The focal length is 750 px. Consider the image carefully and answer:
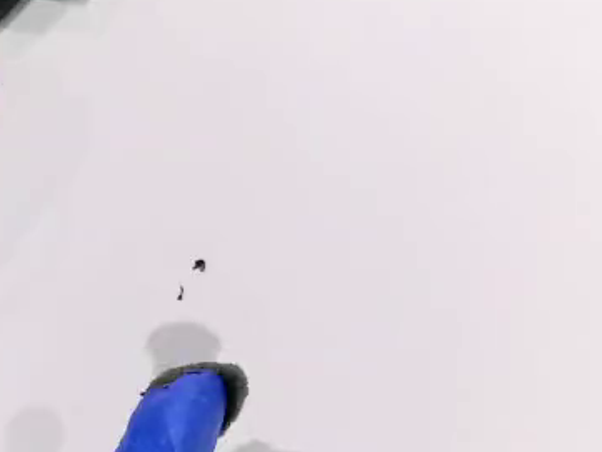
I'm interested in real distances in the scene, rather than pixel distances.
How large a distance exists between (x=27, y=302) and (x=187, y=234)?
5.3 cm

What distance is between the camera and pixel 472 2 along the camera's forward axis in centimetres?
17.5

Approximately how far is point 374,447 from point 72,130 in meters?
0.13

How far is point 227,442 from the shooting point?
0.16 m

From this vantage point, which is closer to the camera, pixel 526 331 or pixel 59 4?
pixel 526 331

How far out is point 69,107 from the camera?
22.8cm

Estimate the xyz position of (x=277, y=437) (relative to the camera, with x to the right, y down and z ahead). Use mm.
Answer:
(-5, 44, 154)

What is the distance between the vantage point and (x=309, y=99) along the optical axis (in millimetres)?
186

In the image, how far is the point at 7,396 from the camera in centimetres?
19.2

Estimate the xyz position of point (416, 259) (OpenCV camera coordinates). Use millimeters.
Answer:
(24, 7, 156)

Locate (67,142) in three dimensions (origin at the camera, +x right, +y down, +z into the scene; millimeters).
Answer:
(-68, -24, 222)

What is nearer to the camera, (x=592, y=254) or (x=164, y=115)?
(x=592, y=254)

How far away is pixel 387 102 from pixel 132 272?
0.07 m

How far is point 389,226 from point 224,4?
0.09 m

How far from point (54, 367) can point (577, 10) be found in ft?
0.48

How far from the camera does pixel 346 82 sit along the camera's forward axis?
0.18 meters

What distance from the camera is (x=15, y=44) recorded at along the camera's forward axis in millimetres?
255

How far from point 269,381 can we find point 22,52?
0.15 m

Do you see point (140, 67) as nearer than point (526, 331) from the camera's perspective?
No

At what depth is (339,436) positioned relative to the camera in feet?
0.49

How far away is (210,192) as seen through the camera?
0.19 metres
